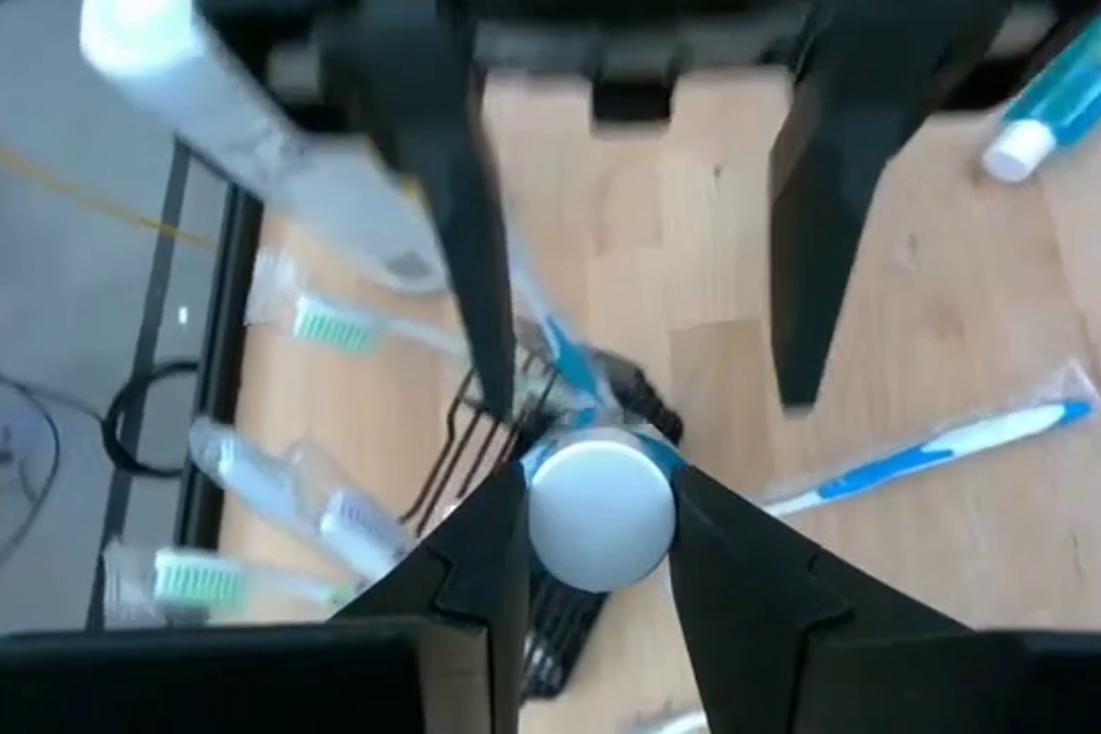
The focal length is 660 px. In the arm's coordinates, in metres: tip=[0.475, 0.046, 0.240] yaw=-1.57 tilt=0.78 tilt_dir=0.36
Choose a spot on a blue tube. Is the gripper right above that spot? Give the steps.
Blue tube: pixel (598, 506)
Where the gripper would land: (598, 488)
Offset right in the picture ≈ 0.004 m
Offset up in the picture ≈ -0.005 m
Picture right, in the arm's axes = (cos(yaw), sin(yaw)) = (cos(-1.57), sin(-1.57)) = (0.001, -1.000)
Picture up, in the arm's axes = (-sin(yaw), cos(yaw)) = (1.000, 0.001)
Move = offset right × picture right + offset up × picture up = 0.004 × (0.001, -1.000) + (-0.005) × (1.000, 0.001) = (-0.005, -0.004) m
Target = tip + move = (0.475, 0.046) + (-0.005, -0.004) = (0.470, 0.042) m
Length of the move = √((-0.005)² + (-0.004)²) = 0.006 m
Lined up (within 0.02 m)? 0.006 < 0.02, so yes
